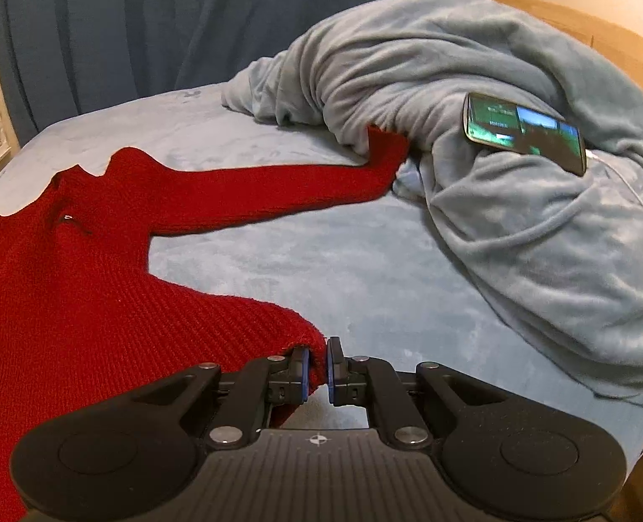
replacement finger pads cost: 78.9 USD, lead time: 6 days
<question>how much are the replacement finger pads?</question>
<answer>The replacement finger pads cost 78.9 USD.</answer>
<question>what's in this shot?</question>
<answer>A black two-fingered gripper is at the edge of a red knit garment on a pale grey-blue surface, with a bunched-up fluffy blanket and a phone lying on it.</answer>
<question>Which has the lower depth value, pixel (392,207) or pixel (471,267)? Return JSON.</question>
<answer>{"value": "pixel (471,267)"}</answer>
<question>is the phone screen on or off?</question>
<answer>It's on.</answer>
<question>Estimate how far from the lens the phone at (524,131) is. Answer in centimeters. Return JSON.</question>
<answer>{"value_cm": 27.5}</answer>
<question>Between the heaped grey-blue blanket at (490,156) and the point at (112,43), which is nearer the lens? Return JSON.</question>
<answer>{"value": "heaped grey-blue blanket"}</answer>
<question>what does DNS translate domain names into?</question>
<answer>IP addresses</answer>
